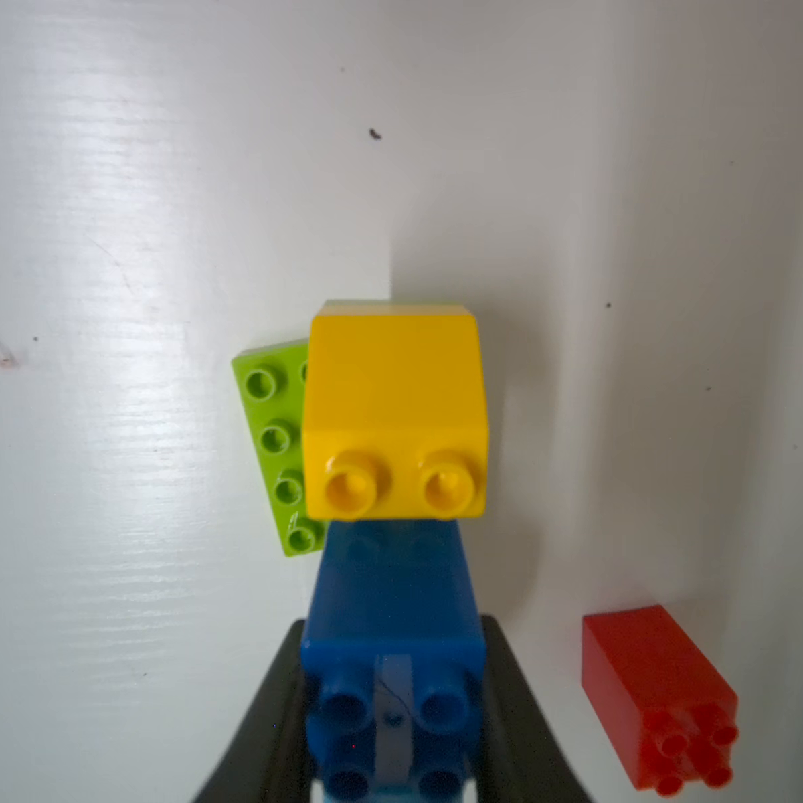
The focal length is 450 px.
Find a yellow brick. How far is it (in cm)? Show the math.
Location: (395, 410)
Endpoints: (303, 412), (488, 412)
Span in the image = 488 - 303 = 185 px
Physical span: about 3.5 cm
Distance from the camera = focal length * physical span / span in the image = 450 * 3.5 / 185 = 8.5 cm
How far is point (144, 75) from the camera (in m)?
0.114
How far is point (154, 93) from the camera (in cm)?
11.5
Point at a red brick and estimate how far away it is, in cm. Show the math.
Location: (653, 689)
Endpoints: (603, 727), (716, 670)
Span in the image = sqrt((716 - 603)^2 + (727 - 670)^2) = 127 px
Physical span: about 4.2 cm
Distance from the camera = focal length * physical span / span in the image = 450 * 4.2 / 127 = 14.9 cm
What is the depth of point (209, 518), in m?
0.149
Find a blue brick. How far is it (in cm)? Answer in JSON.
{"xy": [391, 597], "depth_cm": 8.3}
